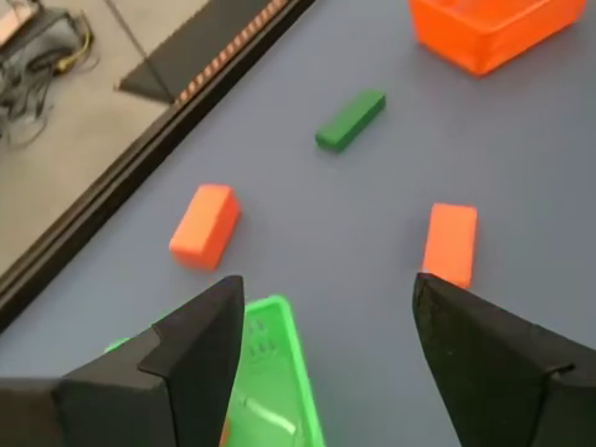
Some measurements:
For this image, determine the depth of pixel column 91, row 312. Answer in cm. 31.9 cm
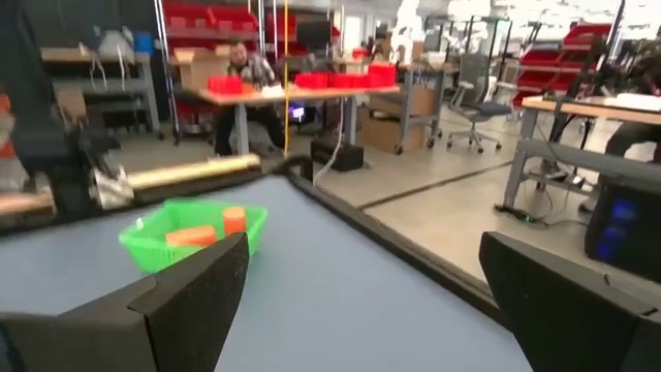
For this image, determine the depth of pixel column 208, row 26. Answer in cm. 357.3 cm
